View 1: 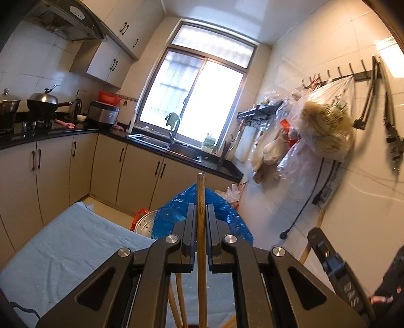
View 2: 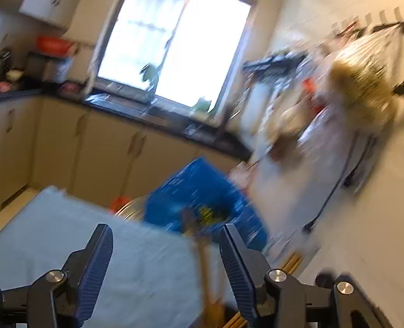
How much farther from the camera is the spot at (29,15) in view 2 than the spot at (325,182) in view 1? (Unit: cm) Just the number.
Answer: 56.3
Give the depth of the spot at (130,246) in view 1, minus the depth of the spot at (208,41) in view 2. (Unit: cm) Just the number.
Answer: -152.4
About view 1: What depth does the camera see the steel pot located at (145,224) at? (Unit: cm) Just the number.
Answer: 73.7
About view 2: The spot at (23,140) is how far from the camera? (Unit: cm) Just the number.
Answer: 121.1
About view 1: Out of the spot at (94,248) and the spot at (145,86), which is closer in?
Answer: spot at (94,248)
